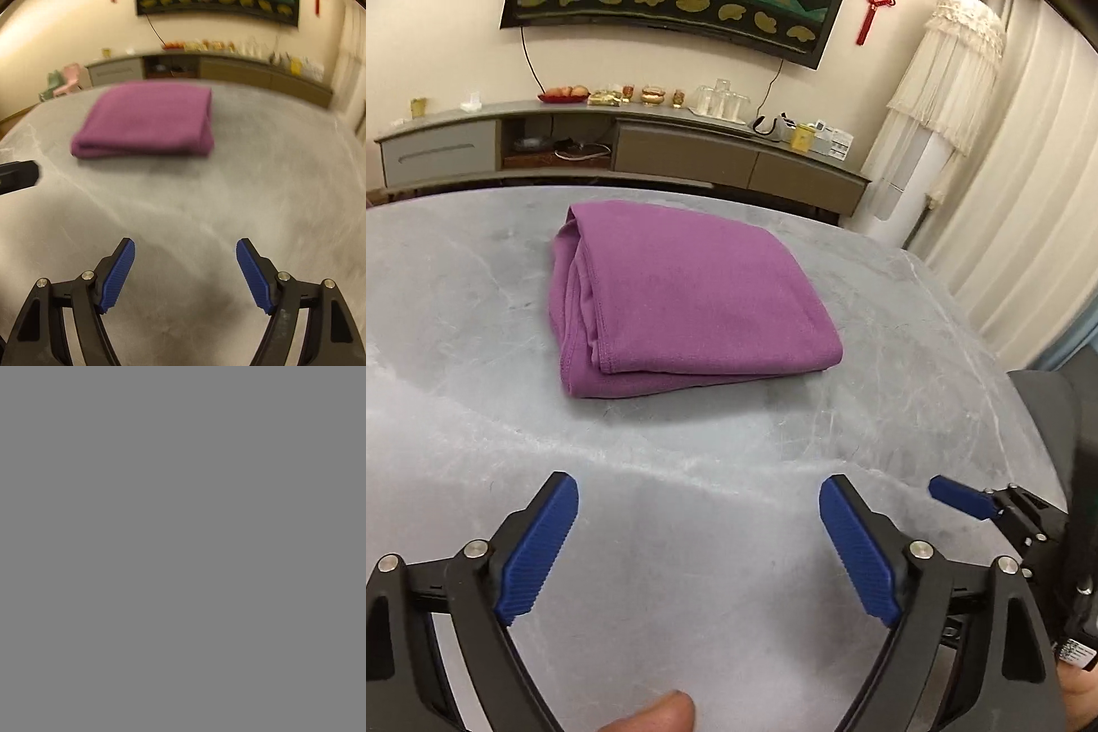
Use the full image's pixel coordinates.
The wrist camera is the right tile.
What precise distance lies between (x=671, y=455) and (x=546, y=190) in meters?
0.424

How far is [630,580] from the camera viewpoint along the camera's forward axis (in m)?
0.151

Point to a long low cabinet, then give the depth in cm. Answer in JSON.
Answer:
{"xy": [618, 146], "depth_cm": 112.0}

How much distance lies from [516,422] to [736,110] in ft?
5.239

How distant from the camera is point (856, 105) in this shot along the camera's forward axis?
1.373m

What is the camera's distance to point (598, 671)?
0.112m

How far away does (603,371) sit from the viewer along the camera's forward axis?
0.656 ft

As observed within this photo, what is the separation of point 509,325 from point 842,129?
192.8 cm

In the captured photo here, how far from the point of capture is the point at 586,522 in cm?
16.3

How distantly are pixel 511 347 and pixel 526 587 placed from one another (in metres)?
0.208

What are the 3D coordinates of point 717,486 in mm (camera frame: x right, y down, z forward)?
(-8, 73, 204)

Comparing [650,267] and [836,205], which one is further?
[836,205]

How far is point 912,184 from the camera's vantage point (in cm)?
136.6

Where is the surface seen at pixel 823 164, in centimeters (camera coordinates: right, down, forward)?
(43.8, -92.1, 136.4)

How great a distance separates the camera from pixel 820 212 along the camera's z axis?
164.1cm

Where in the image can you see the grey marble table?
(392, 350)

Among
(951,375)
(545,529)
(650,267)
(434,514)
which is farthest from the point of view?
(951,375)

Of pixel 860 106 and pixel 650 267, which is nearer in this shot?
pixel 650 267

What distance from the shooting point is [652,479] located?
19.4cm

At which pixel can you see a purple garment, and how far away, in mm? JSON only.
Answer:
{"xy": [686, 299], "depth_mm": 241}
